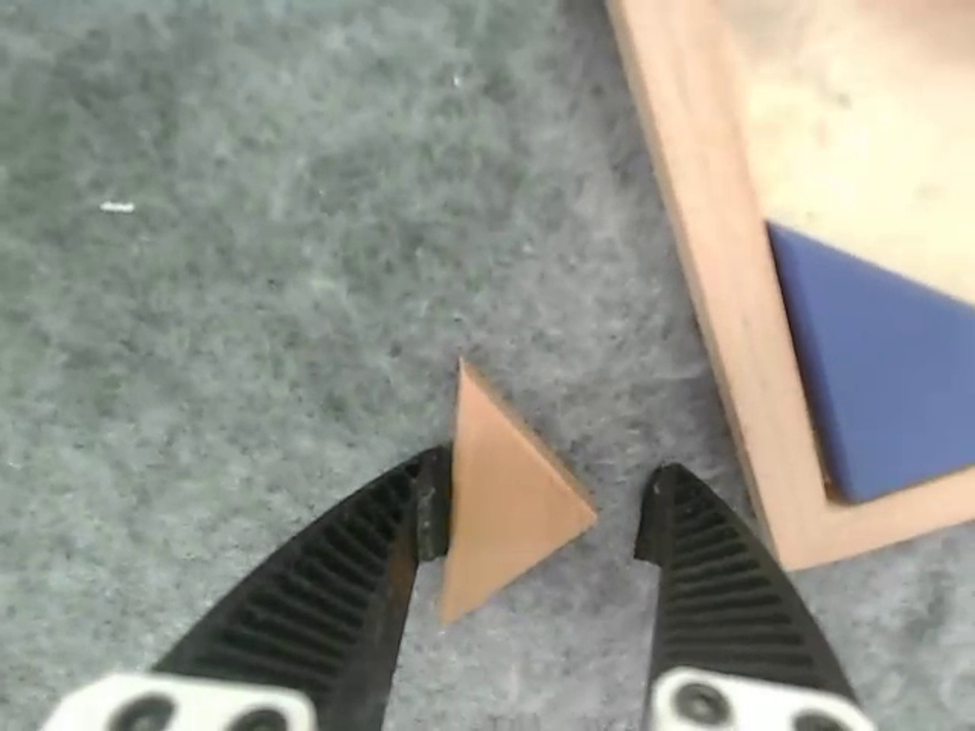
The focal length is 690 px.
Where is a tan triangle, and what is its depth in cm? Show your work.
Position in the image: (500, 504)
Endpoints: (452, 490), (587, 500)
Size in pixels = √((587 − 452)² + (500 − 490)²) = 135 px
Real size ≈ 2.2 cm
Depth = focal length × real size ÷ size in pixels = 690 × 2.2 ÷ 135 = 11.2 cm
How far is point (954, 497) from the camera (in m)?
0.109
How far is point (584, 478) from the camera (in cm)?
11.8
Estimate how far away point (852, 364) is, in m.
0.099
